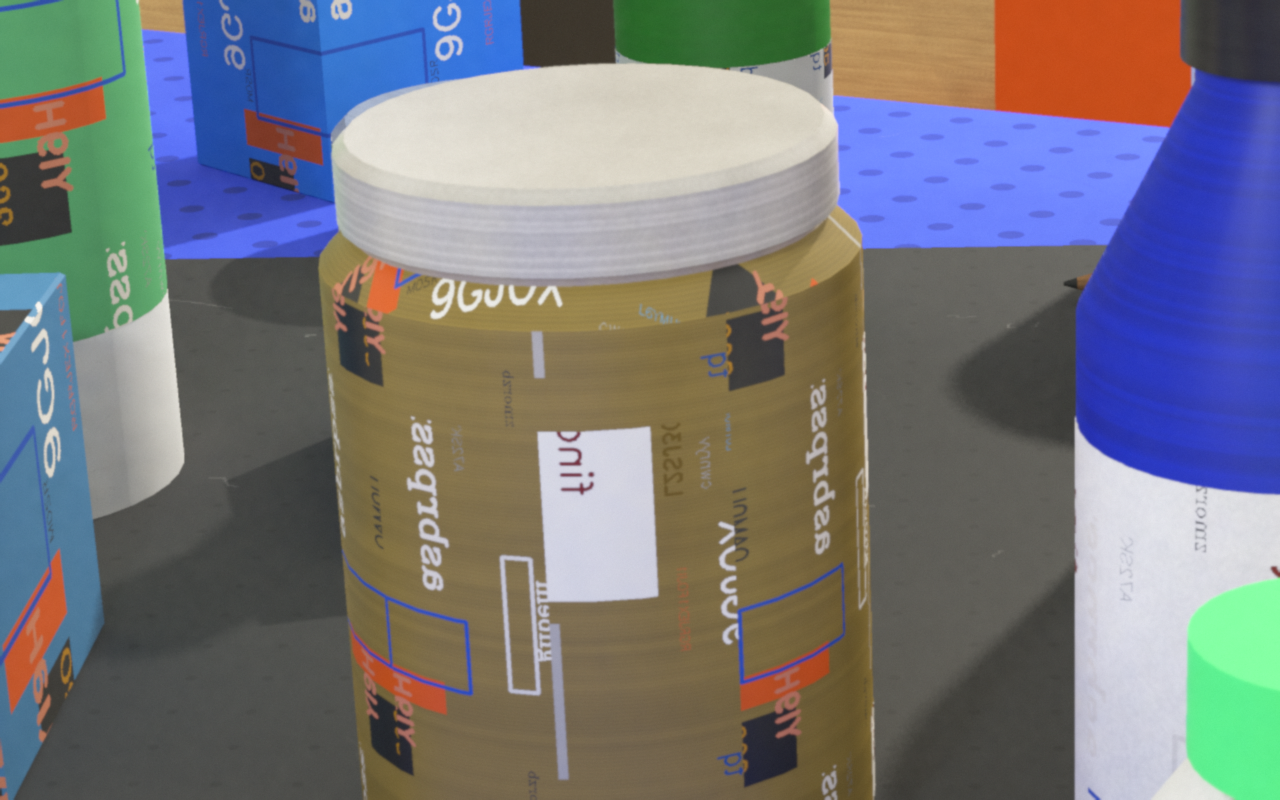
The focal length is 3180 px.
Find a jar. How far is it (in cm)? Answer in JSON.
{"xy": [602, 440], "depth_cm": 46.7}
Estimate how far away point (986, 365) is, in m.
0.747
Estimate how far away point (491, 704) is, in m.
0.485
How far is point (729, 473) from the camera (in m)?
0.474
